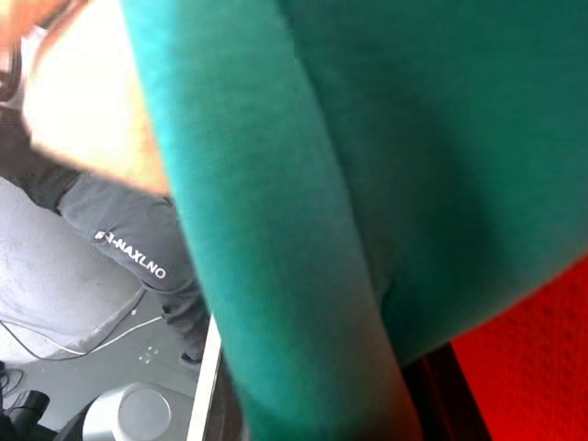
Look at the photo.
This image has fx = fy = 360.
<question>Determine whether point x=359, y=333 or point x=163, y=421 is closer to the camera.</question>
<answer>Looks like point x=359, y=333.</answer>
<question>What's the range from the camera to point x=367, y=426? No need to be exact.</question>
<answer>Roughly 2 in from the viewpoint.</answer>
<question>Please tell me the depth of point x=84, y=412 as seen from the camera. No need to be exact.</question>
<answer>Maybe 14 in.</answer>
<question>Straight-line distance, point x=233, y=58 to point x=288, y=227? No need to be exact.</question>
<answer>They're about 1 in apart.</answer>
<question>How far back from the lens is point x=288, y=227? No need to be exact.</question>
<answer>Its depth is about 2 in.</answer>
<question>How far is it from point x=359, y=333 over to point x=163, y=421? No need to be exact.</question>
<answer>Somewhere around 15 in.</answer>
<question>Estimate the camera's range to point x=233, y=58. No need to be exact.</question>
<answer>2 in or so.</answer>
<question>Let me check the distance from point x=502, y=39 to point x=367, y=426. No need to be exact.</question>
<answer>Close to 3 in.</answer>
